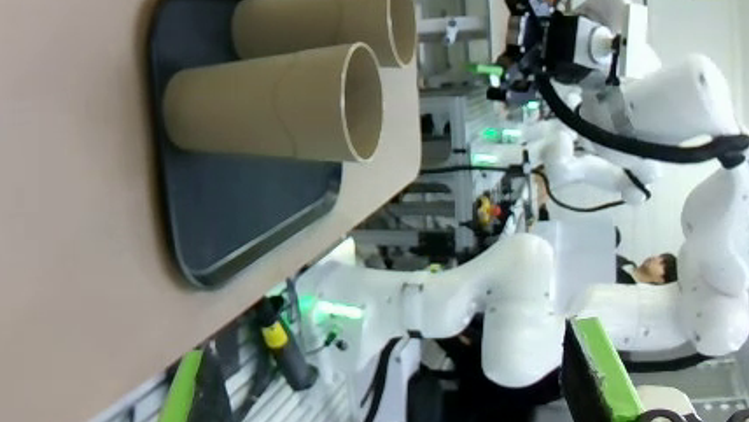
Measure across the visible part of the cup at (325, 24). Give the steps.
Physical size ≈ 16.9 cm
Endpoints: (233, 33), (413, 17)
Size in the image = sqrt((413 - 233)^2 + (33 - 17)^2) = 181 px
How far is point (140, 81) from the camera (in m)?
0.466
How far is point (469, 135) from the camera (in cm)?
268.7
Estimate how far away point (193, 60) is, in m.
0.524
